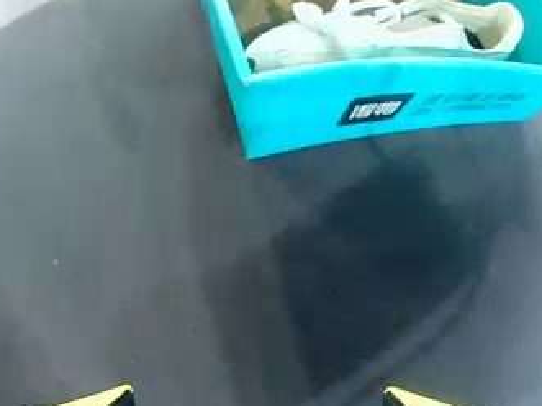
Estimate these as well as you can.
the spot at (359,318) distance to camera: 30.4 cm
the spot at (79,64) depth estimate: 33.7 cm
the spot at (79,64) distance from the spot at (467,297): 50.3 cm
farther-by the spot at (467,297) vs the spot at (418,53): 6.3 cm
